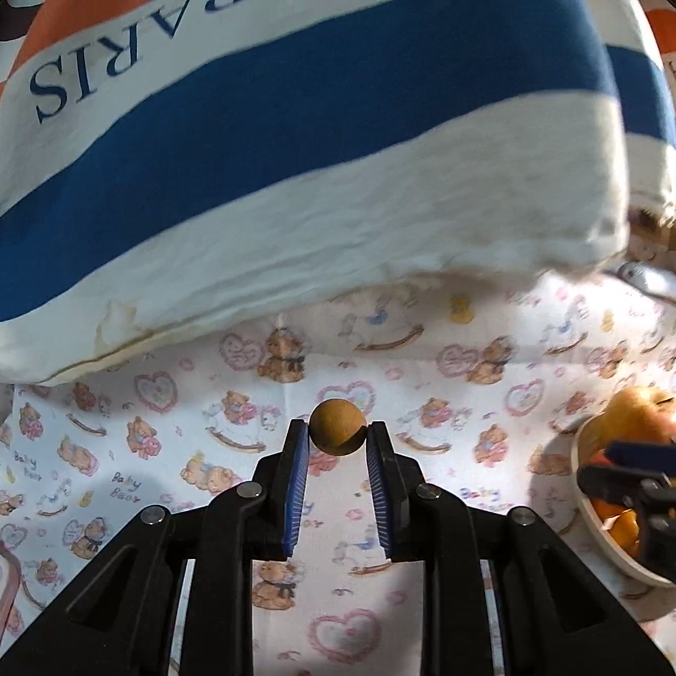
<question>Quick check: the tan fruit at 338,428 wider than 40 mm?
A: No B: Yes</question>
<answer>A: No</answer>
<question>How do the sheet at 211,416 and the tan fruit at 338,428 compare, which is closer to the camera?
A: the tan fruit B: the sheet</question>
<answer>A: the tan fruit</answer>
